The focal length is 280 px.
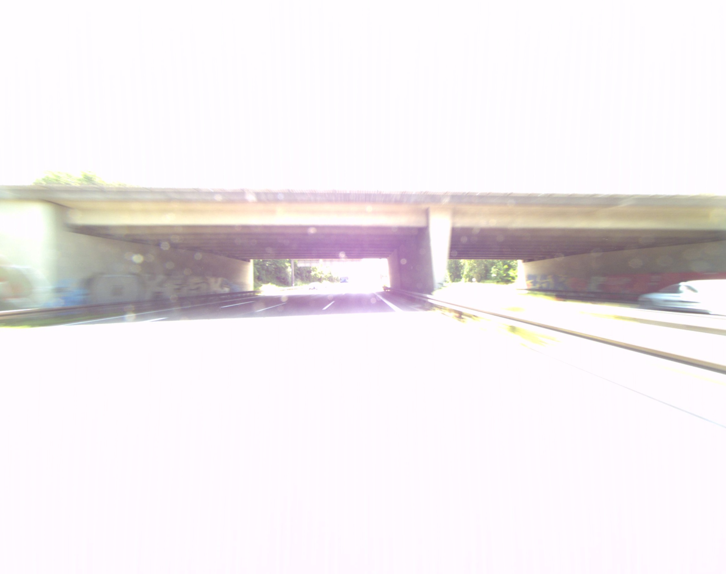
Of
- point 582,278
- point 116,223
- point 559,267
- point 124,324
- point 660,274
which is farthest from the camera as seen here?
point 559,267

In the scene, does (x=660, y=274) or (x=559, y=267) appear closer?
(x=660, y=274)

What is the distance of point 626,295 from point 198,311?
115 ft

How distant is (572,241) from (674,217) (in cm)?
612

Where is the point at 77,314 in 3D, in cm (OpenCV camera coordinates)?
(-1637, 155, 1555)

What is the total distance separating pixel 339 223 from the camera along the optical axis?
16.3m

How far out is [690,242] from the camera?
23.0 meters

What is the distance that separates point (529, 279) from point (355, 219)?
3669cm

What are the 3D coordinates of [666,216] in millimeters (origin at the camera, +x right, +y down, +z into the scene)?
(19266, -4432, 17856)

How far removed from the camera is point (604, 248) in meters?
29.5

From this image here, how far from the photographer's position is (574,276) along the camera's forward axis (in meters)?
33.6

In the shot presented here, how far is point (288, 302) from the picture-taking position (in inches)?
893

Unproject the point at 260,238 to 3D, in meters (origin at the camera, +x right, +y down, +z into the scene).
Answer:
(-8.01, -3.75, 21.35)

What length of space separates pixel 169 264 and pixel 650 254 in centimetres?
4200

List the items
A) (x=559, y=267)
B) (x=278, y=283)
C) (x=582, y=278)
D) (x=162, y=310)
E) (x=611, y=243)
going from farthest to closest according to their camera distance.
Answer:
(x=278, y=283), (x=559, y=267), (x=582, y=278), (x=611, y=243), (x=162, y=310)

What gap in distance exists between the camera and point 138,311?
743 inches

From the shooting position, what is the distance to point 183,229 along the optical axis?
1829 centimetres

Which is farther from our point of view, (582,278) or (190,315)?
(582,278)

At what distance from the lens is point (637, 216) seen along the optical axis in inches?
696

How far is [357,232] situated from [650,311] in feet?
57.7

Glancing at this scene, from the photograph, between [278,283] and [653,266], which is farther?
[278,283]

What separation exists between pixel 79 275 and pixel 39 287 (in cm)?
177

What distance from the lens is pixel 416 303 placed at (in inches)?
730
